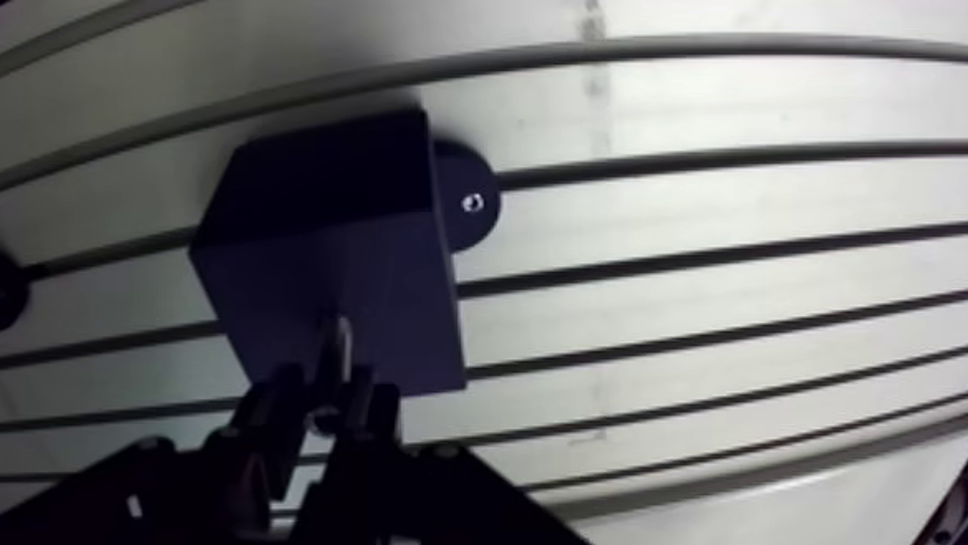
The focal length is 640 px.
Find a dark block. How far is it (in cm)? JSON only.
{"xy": [317, 249], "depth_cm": 18.1}
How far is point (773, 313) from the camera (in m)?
0.294
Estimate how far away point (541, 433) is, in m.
0.346
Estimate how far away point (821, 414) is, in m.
0.347
